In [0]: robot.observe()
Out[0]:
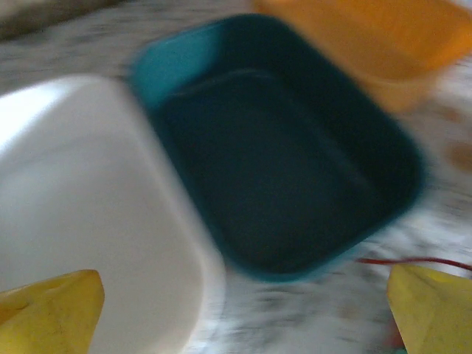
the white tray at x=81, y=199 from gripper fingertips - 212 millimeters.
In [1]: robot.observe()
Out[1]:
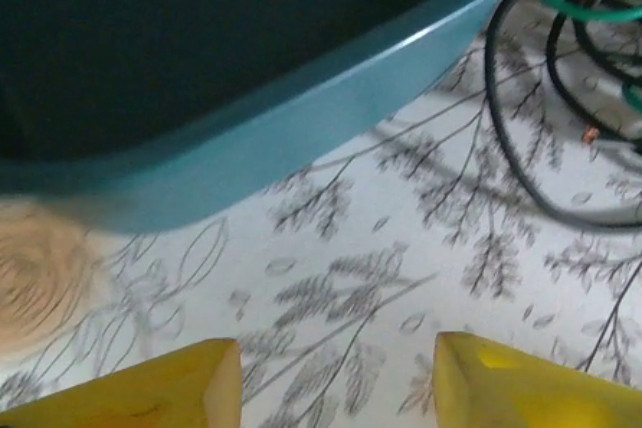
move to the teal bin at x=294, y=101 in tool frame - Left by 7 millimeters, up by 40 millimeters, forward by 19 millimeters.
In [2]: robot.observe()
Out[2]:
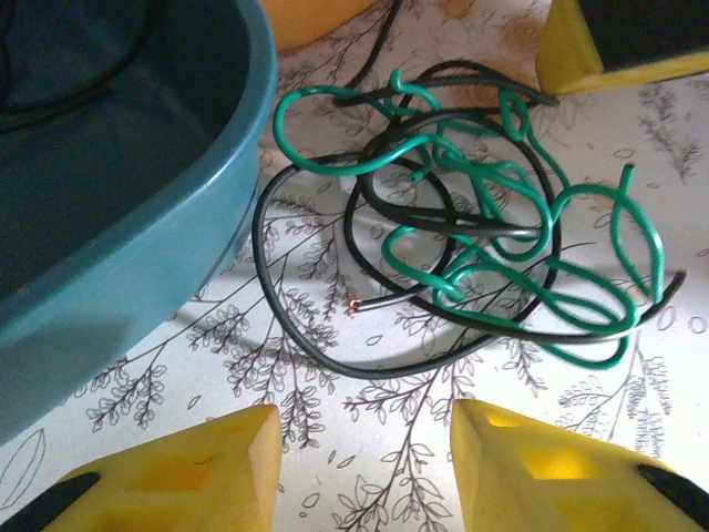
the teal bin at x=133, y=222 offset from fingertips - Left by 43 millimeters, up by 45 millimeters, forward by 5 millimeters.
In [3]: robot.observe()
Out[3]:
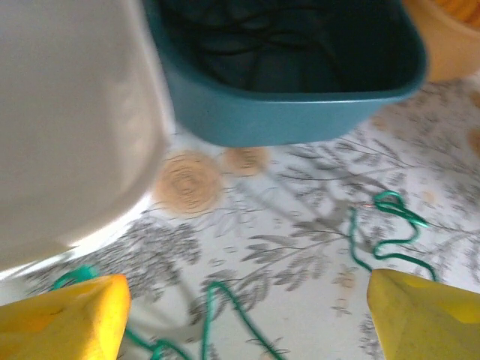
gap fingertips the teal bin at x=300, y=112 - 88 millimeters.
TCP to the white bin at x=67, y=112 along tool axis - 103 millimeters.
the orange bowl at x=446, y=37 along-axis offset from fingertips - 154 millimeters.
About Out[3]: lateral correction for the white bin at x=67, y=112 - Left.
